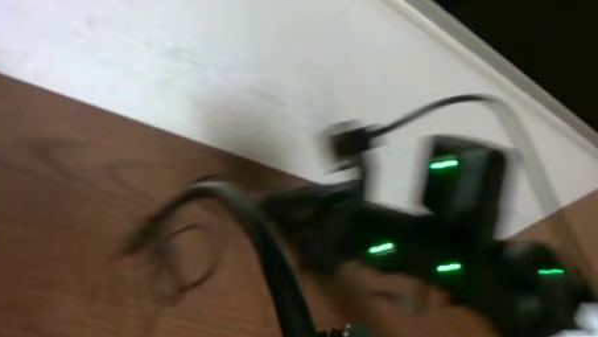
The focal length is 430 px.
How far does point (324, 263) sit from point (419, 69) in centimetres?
39.2

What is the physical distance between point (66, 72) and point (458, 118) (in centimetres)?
60.6

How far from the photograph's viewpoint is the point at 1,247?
0.471 metres

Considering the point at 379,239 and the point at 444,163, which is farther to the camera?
the point at 379,239

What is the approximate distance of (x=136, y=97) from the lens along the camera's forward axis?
0.640 m

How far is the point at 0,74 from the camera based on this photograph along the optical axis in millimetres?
586

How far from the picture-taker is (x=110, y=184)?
23.14 inches

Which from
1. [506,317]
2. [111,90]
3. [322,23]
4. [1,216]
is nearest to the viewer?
[506,317]

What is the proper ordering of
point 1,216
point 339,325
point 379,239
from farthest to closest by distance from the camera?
point 339,325, point 1,216, point 379,239

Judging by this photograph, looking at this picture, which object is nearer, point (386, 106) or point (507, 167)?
point (507, 167)

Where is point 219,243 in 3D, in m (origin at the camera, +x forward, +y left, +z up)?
(0.636, 0.116, -0.111)

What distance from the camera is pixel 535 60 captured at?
1108mm

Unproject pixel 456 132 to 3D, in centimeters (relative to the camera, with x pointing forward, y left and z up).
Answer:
(76.9, -28.6, 6.5)

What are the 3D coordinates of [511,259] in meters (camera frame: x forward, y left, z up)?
(0.317, -0.164, -0.070)

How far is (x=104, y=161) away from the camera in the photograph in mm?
602

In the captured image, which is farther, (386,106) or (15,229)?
(386,106)

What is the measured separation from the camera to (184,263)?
0.582 m

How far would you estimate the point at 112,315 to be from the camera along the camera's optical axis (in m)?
0.494

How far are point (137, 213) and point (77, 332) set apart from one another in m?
0.170

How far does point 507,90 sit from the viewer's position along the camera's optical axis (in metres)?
0.697

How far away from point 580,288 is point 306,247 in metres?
0.225

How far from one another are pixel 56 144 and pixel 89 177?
0.191 ft

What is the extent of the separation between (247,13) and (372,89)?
22.5 centimetres
